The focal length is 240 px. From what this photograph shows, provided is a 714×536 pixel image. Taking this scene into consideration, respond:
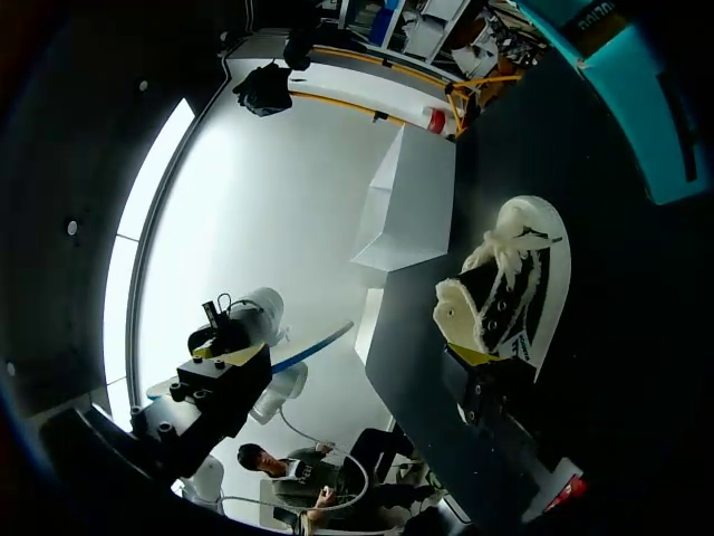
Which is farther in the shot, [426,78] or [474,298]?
[426,78]

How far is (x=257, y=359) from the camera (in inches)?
3.69

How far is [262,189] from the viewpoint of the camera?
5.178ft

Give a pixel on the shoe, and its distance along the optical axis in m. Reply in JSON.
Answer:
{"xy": [508, 288], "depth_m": 0.172}

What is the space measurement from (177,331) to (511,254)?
200.6 centimetres

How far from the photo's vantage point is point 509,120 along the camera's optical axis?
0.29 meters

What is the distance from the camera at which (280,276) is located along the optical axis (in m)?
1.56

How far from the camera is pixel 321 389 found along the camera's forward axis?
1547 mm

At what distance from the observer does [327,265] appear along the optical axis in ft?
5.33

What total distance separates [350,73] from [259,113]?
0.98 metres

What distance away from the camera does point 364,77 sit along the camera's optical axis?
1.60m

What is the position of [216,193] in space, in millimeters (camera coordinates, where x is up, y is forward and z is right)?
(554, 1520, -1089)

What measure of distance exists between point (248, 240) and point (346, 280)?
2.490ft

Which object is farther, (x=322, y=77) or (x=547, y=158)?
(x=322, y=77)

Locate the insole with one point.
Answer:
[315, 345]

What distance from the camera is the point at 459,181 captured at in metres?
0.46

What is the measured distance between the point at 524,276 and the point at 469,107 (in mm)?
2138

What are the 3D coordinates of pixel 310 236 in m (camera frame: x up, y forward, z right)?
(0.206, 1.614, -0.332)

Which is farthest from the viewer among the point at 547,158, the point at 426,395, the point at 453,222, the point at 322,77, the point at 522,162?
the point at 322,77
